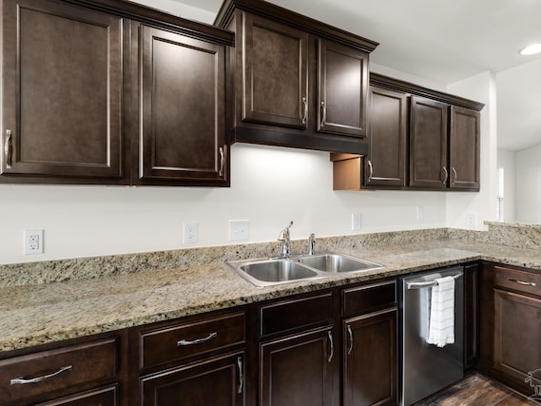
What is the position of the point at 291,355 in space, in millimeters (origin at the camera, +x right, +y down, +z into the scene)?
(103, 738, 1424)

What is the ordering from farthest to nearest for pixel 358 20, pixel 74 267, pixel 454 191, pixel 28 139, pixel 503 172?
pixel 503 172 → pixel 454 191 → pixel 358 20 → pixel 74 267 → pixel 28 139

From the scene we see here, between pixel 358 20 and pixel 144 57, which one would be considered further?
pixel 358 20

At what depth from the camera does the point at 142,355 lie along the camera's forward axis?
1132 millimetres

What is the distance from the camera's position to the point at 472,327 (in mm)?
2126

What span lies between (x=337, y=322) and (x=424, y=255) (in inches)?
39.7

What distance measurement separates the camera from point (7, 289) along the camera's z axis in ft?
4.63

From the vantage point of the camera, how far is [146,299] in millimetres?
1273

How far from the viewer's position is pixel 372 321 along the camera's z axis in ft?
5.43

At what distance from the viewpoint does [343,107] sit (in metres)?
1.88

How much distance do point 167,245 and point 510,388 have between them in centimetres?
255

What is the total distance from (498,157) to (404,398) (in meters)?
5.35

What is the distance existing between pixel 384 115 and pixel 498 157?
4606 millimetres

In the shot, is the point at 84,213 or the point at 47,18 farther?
the point at 84,213

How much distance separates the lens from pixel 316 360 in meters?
1.49

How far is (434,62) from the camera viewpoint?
2.57 meters

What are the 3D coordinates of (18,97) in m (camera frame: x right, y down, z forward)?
(-1.01, -0.42, 1.22)

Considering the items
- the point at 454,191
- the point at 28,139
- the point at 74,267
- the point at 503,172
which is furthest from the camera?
the point at 503,172

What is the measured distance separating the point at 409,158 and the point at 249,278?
1645 millimetres

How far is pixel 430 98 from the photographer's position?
2426 millimetres

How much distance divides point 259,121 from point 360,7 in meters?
1.05

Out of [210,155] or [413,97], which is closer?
[210,155]

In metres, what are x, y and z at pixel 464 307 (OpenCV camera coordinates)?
(1.40, 0.75, 2.07)
